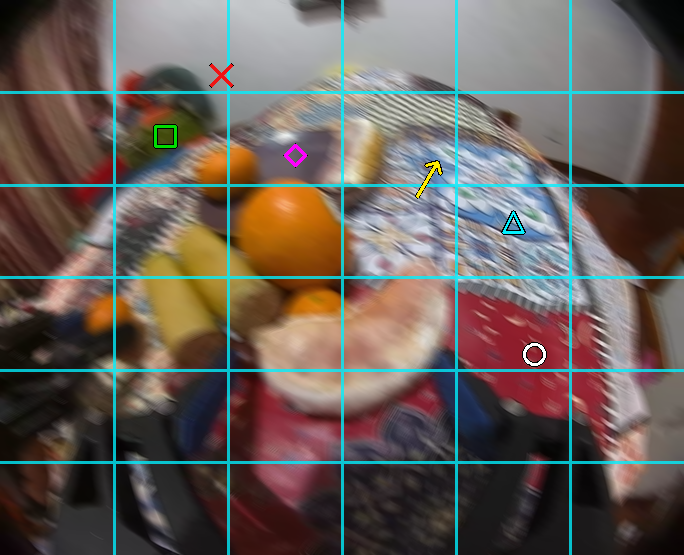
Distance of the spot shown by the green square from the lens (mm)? ~1129 mm.
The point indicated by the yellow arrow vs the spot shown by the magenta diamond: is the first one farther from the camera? Nope.
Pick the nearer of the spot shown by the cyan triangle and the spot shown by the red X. The spot shown by the cyan triangle.
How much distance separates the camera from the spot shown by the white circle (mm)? ~120 mm.
